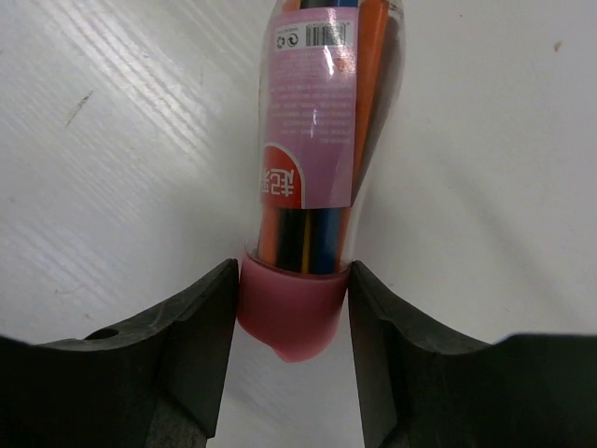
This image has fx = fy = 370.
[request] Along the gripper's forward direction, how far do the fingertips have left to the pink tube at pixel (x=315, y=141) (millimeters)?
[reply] 10 mm
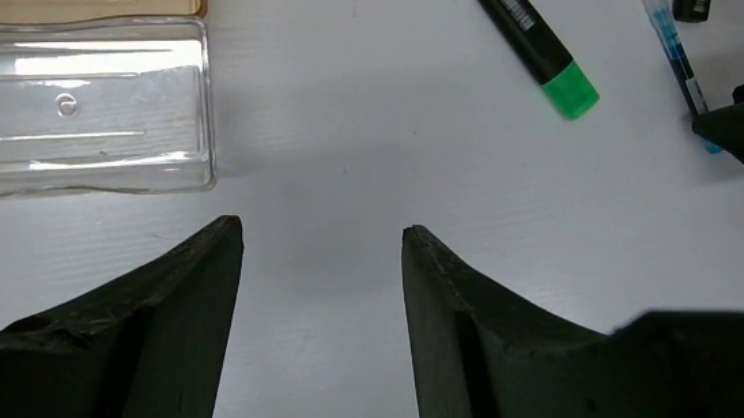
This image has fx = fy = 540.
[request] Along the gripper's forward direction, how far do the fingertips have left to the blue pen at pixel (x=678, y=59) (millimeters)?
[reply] 214 mm
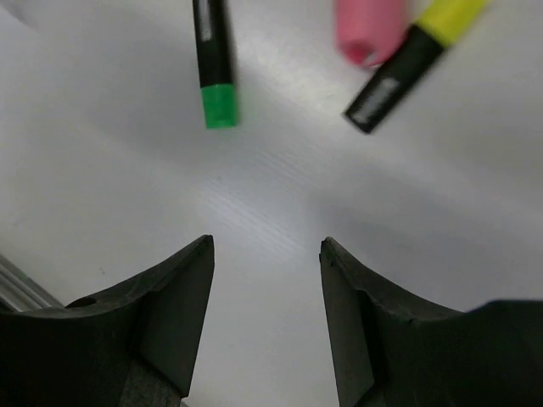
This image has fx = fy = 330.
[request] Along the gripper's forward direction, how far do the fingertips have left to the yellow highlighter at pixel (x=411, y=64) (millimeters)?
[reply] 122 mm
